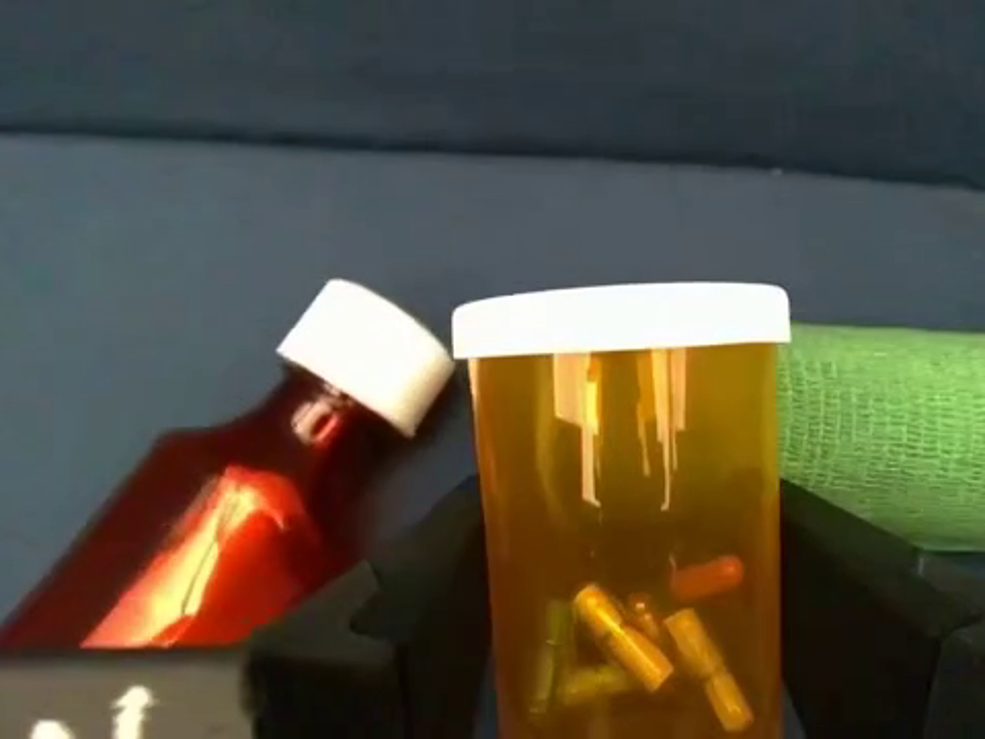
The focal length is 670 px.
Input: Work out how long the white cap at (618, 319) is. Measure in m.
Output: 0.042 meters.
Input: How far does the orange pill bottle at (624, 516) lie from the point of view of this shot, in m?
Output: 0.079 meters.
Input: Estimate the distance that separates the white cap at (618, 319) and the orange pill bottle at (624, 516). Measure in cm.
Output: 2.3 centimeters.
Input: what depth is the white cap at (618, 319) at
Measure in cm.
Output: 7.6 centimeters.
